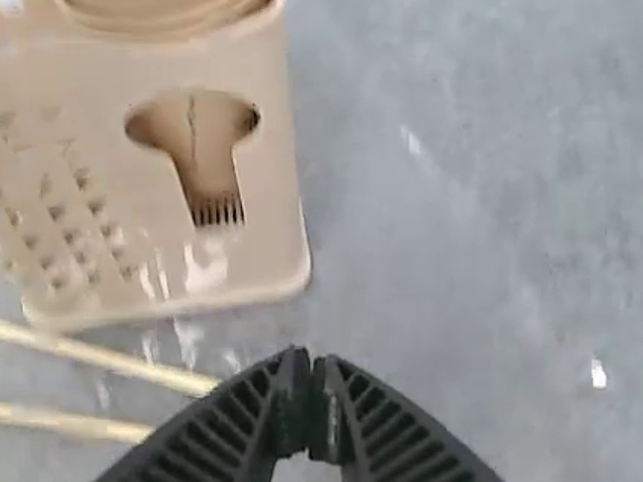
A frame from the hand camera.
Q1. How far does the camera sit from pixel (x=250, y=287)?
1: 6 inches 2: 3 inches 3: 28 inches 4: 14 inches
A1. 4

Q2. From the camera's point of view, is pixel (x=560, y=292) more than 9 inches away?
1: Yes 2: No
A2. 1

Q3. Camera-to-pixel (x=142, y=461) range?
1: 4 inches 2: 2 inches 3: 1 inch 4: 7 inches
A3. 1

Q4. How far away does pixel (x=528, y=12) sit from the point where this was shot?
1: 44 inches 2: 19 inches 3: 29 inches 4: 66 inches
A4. 2

